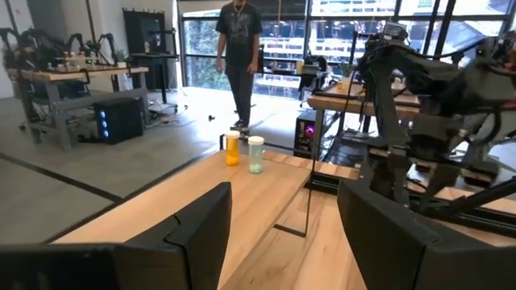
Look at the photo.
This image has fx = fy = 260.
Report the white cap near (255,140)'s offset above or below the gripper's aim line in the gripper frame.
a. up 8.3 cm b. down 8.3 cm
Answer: b
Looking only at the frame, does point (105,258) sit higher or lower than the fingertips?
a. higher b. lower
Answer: b
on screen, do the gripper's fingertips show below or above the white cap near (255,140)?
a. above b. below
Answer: b
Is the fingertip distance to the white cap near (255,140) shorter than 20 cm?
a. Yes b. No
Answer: b
